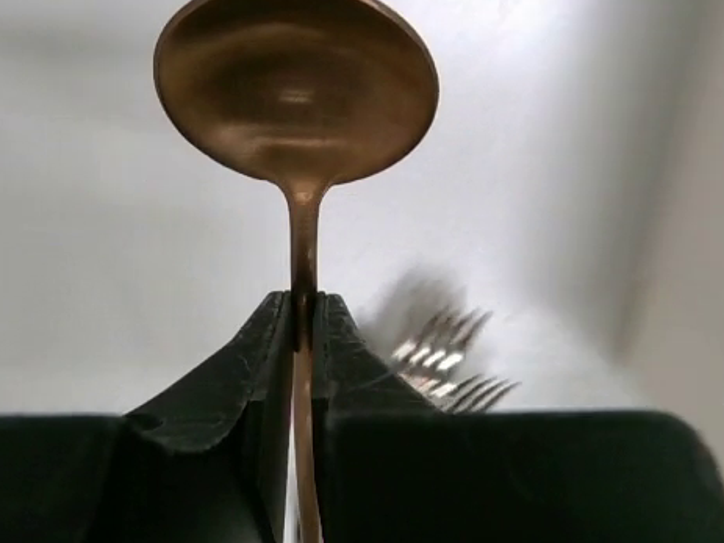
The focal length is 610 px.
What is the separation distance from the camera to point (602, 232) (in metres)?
0.268

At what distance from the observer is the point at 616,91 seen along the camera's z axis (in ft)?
0.806

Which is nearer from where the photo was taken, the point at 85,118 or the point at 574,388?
the point at 85,118

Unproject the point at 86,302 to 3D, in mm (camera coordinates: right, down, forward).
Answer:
(-113, 13, 245)

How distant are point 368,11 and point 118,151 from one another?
0.465ft

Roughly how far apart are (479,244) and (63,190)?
0.169 metres

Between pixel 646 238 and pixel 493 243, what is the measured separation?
6.9 cm

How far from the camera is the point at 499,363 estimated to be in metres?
0.285

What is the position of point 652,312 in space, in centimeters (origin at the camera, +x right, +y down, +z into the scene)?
(12.9, 1.8, 27.9)

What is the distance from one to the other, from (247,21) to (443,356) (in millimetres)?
180

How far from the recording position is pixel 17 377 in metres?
0.252

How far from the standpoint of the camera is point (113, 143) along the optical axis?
0.224m

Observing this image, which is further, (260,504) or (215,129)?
(215,129)

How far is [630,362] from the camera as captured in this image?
0.961ft

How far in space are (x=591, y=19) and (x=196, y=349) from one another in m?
0.207

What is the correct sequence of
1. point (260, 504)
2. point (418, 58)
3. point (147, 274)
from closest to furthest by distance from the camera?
point (260, 504) → point (418, 58) → point (147, 274)

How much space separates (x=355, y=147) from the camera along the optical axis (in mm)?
131

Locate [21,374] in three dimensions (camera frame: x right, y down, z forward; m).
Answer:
(-0.145, 0.044, 0.252)

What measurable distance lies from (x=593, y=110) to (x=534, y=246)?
60 mm

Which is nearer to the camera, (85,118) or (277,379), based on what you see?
(277,379)

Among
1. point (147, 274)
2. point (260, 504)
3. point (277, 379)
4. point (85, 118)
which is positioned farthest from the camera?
point (147, 274)

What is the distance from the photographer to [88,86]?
21.5 centimetres

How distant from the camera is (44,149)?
22.1 cm
